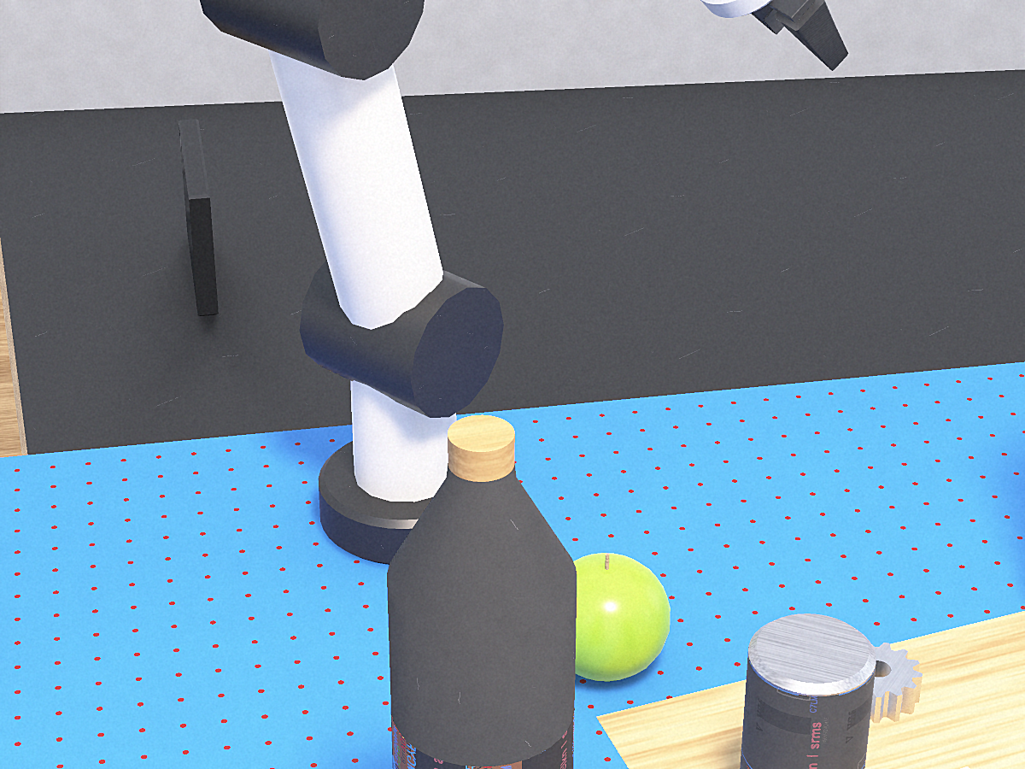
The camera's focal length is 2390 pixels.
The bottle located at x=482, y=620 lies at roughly 1.07 m from the camera.
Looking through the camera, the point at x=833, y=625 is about 1.25 m away.
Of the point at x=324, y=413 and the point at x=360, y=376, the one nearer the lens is the point at x=360, y=376.
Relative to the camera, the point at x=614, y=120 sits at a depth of 4.12 m.
